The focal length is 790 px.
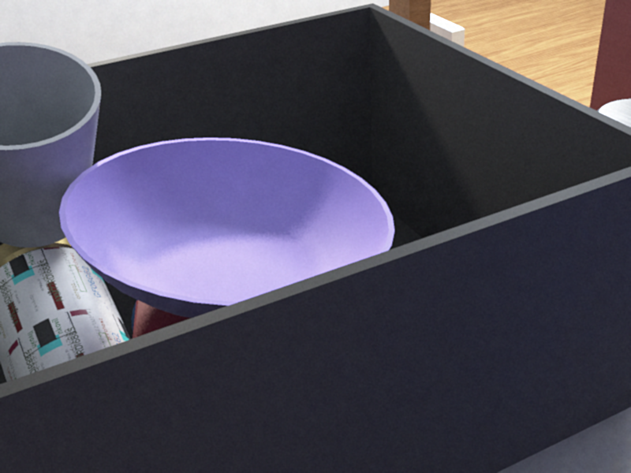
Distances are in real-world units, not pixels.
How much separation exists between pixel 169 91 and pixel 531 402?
0.321 m

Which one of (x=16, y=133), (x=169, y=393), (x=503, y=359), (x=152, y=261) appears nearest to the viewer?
(x=169, y=393)

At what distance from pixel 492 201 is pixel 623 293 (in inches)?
5.36

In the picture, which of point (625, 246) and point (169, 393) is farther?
point (625, 246)

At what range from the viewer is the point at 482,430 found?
413 mm

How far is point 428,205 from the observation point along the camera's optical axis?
0.610m

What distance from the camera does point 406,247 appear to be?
1.080 ft

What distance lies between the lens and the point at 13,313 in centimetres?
44.2

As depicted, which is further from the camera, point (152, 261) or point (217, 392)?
point (152, 261)

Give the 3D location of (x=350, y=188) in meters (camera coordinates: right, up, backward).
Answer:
(0.021, 0.028, -0.467)

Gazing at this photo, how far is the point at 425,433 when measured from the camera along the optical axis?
391 mm

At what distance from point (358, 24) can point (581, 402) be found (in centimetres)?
32.3

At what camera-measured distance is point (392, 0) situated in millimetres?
1963

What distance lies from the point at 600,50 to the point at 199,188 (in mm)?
1858

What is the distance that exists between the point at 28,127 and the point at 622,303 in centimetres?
35.4

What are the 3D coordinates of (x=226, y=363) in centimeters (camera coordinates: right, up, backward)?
(-3.4, -4.9, -30.7)

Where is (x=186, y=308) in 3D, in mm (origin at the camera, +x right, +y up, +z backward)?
(-58, -32, -353)

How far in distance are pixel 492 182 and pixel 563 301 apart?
0.490ft

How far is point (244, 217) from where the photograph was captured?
48.1cm

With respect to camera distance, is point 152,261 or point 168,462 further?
point 152,261

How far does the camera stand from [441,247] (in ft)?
1.090

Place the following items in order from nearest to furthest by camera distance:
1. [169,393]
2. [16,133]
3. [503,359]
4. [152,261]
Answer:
[169,393] < [503,359] < [152,261] < [16,133]

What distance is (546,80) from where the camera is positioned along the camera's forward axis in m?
2.792
